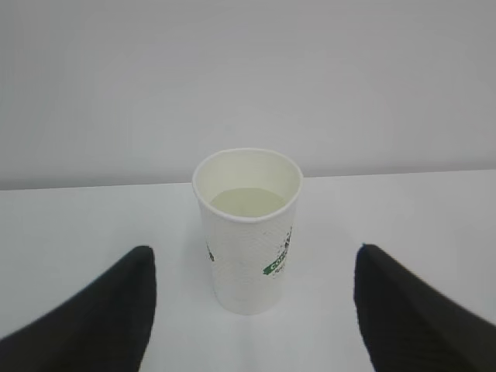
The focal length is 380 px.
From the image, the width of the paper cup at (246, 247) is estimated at 6.3cm.
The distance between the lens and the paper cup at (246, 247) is 25.1cm.
